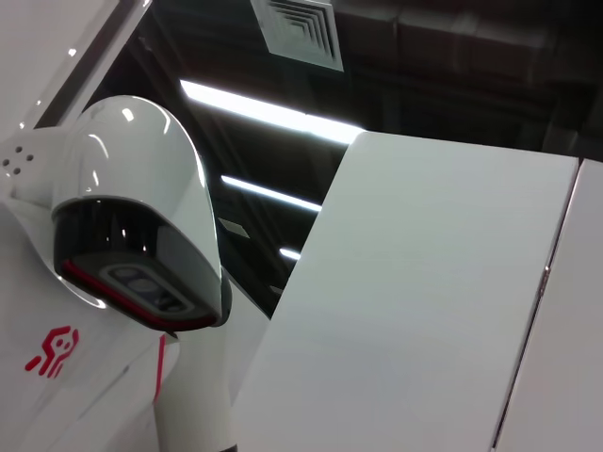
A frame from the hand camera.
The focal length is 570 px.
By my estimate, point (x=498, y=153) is 0.96 meters from the camera.
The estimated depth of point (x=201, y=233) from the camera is 0.32 meters.
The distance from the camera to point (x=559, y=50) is 2.82 meters.
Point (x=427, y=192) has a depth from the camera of 0.97 meters.
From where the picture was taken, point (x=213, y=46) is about 3.82 meters away.
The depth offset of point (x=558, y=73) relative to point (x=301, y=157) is -1.64 meters.
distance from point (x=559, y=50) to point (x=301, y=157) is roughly 2.20 meters
